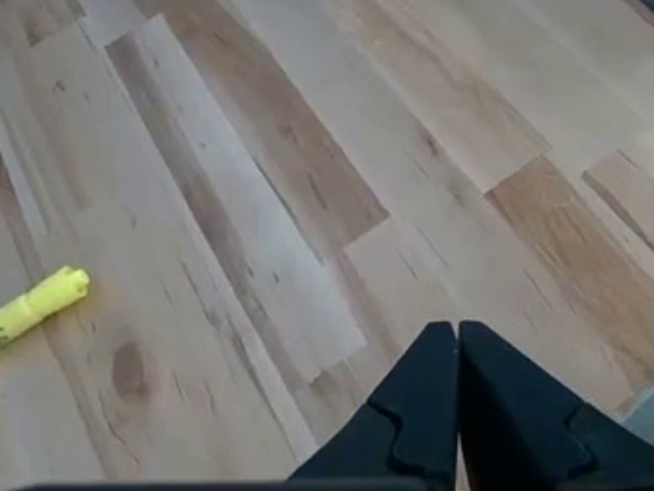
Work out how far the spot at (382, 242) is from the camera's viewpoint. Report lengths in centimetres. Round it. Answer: About 32 cm
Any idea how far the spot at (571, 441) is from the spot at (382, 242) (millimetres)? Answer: About 257 mm
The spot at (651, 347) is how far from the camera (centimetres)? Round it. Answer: About 26 cm
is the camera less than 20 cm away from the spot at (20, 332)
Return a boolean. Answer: False
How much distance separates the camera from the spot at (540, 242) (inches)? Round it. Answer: About 12 in
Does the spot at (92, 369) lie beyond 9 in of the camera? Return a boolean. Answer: True
